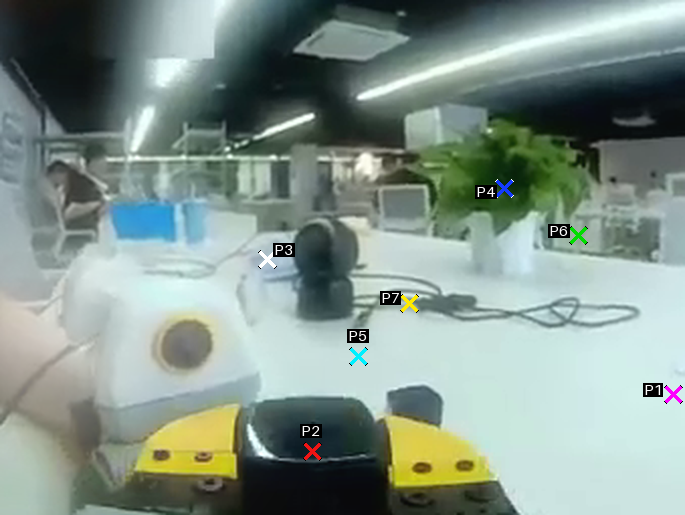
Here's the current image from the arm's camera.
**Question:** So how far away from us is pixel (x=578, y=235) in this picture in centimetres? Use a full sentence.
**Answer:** The depth of pixel (x=578, y=235) is 371.4 cm.

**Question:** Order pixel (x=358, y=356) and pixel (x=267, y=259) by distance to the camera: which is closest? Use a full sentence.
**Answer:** Weighing pixel (x=358, y=356) against pixel (x=267, y=259) for camera distance, the nearer is pixel (x=358, y=356).

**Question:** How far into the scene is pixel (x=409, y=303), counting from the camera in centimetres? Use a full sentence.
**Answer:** Pixel (x=409, y=303) sits 67.6 cm from the camera.

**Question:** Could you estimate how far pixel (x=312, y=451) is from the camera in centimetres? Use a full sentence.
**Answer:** Measured from the camera, pixel (x=312, y=451) is 8.8 cm away.

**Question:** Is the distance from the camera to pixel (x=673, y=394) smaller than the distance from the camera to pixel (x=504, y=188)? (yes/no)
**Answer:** Yes

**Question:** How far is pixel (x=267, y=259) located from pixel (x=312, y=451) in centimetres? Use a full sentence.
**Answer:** Measured point to point, pixel (x=267, y=259) and pixel (x=312, y=451) are 79.4 cm apart.

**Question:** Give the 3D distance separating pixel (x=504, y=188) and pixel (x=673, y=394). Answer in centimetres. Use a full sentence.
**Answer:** The straight-line distance between pixel (x=504, y=188) and pixel (x=673, y=394) is 54.7 cm.

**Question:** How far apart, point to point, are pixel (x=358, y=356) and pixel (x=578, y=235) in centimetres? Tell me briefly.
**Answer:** Straight-line distance, pixel (x=358, y=356) to pixel (x=578, y=235): 398.0 cm.

